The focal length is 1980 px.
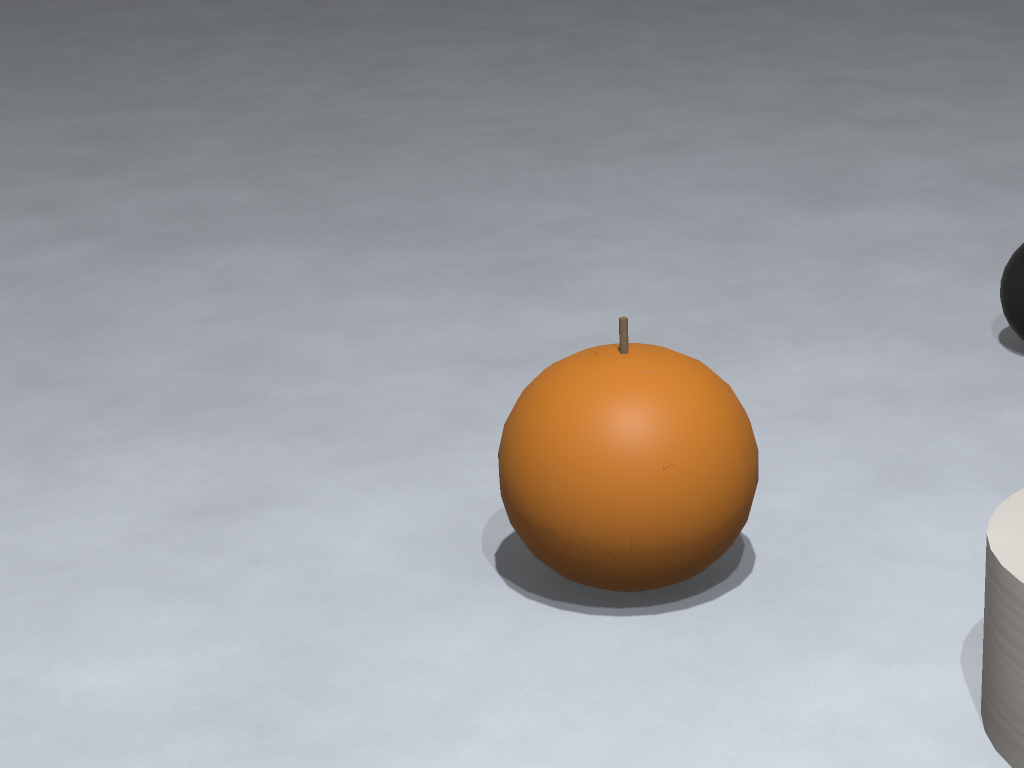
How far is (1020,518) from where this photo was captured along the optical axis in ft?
1.579

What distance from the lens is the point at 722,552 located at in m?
0.553

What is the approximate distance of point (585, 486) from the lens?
53.1 centimetres

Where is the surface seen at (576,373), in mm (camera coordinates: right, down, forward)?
(18, -3, 547)

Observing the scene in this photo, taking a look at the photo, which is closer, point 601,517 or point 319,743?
point 319,743

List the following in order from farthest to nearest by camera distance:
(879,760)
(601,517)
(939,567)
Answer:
(939,567), (601,517), (879,760)

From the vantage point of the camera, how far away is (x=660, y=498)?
529 mm

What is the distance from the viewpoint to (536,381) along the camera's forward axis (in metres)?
0.558

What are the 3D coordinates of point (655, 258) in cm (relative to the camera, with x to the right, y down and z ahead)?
(6.6, -5.7, 90.4)

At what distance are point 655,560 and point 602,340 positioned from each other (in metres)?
0.262

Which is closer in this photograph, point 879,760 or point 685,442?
point 879,760

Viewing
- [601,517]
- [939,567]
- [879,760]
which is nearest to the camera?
[879,760]

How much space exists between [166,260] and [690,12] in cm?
78.0

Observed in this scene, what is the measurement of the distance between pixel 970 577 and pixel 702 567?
7.9 centimetres

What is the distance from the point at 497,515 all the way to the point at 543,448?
90 millimetres

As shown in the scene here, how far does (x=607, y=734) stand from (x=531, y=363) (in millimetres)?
296

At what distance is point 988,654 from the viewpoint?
473mm

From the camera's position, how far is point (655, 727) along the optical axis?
490 mm

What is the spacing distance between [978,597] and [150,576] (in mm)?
241

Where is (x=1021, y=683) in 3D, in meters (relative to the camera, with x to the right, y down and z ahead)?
(0.117, 0.069, 0.454)

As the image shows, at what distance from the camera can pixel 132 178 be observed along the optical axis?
1.118m

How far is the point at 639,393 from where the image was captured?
53.6cm
